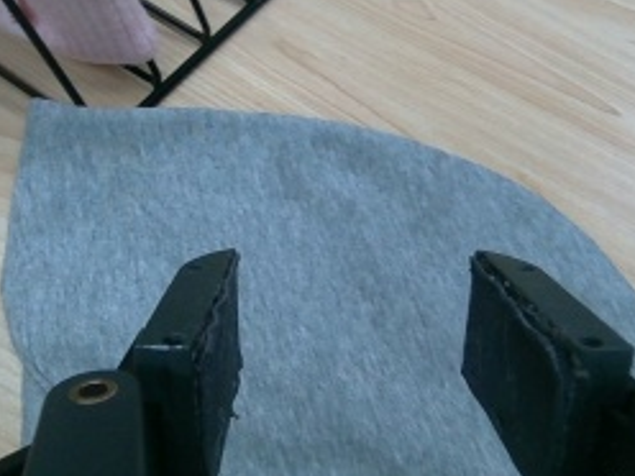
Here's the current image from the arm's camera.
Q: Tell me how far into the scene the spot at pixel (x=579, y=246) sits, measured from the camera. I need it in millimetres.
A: 209 millimetres
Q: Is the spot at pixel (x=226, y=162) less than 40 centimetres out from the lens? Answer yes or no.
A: Yes
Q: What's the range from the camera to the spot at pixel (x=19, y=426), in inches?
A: 6.4 inches
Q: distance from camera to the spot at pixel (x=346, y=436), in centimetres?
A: 17.0 centimetres
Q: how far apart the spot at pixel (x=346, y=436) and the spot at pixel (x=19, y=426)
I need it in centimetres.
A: 9.9 centimetres
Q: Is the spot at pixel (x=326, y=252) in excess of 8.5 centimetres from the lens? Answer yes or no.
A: Yes
